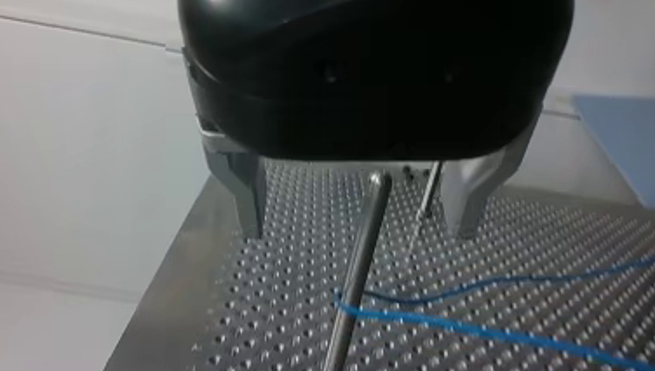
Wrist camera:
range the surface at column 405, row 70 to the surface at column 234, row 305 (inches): 13.3
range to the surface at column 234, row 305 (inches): 15.4
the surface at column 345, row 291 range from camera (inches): 10.9
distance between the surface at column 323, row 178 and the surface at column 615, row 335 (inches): 13.9
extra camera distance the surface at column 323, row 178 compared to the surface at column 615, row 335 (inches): 8.1
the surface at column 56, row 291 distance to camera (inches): 54.9
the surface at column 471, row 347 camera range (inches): 15.7
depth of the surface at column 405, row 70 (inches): 3.2
